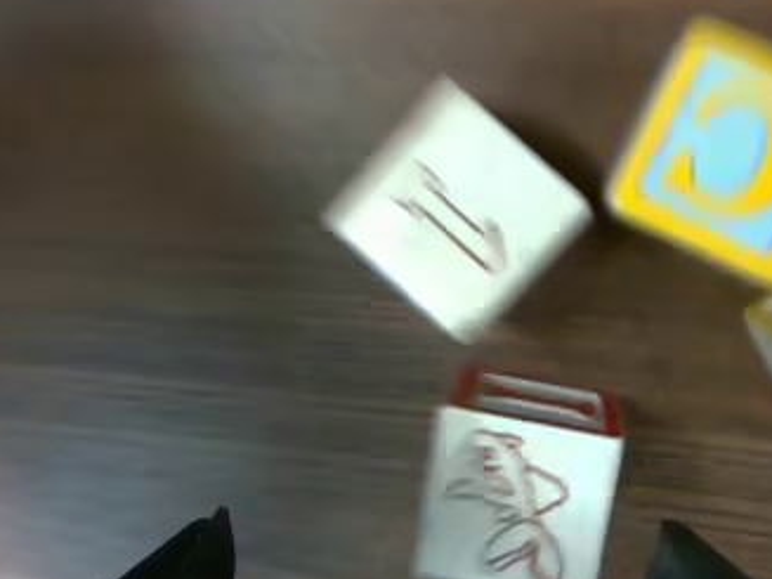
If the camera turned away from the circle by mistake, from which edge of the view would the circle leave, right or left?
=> right
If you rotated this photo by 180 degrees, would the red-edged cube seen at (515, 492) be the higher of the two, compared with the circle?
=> yes
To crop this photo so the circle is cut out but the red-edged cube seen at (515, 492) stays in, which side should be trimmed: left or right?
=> right
